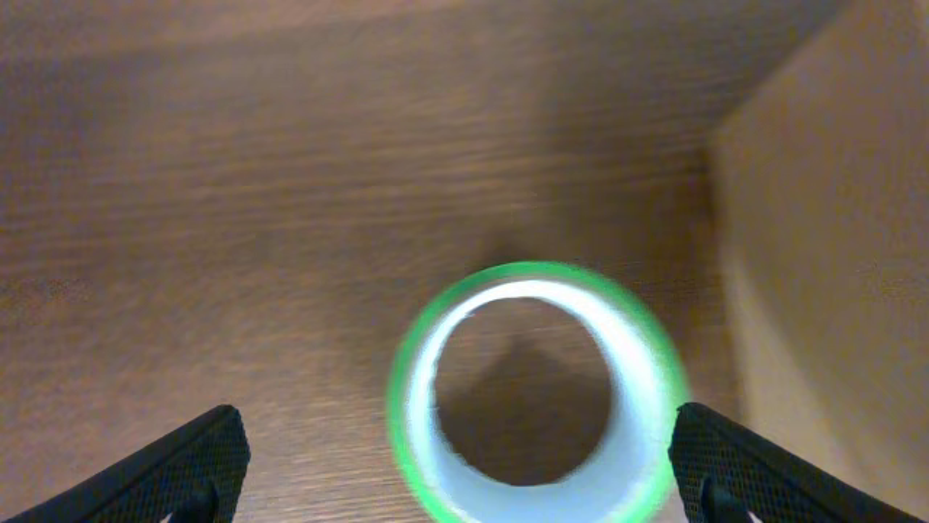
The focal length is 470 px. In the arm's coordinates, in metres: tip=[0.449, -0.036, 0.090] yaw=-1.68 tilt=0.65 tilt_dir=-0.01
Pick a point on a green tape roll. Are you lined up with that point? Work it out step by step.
Green tape roll: at (614, 488)
Where the gripper would land if lowered straight down: (482, 391)
Gap right in the picture ≈ 0.043 m
Gap up in the picture ≈ -0.026 m
Picture right, in the arm's axes = (cos(yaw), sin(yaw)) = (cos(-1.68), sin(-1.68)) = (-0.109, -0.994)
Picture up, in the arm's axes = (-sin(yaw), cos(yaw)) = (0.994, -0.109)
Move = gap right × picture right + gap up × picture up = 0.043 × (-0.109, -0.994) + (-0.026) × (0.994, -0.109) = (-0.031, -0.040) m
New position = tip + move = (0.449, -0.036) + (-0.031, -0.040) = (0.418, -0.076) m
Distance to move = √((-0.031)² + (-0.040)²) = 0.051 m
Lined up (within 0.02 m)? 0.051 ≥ 0.02, so no
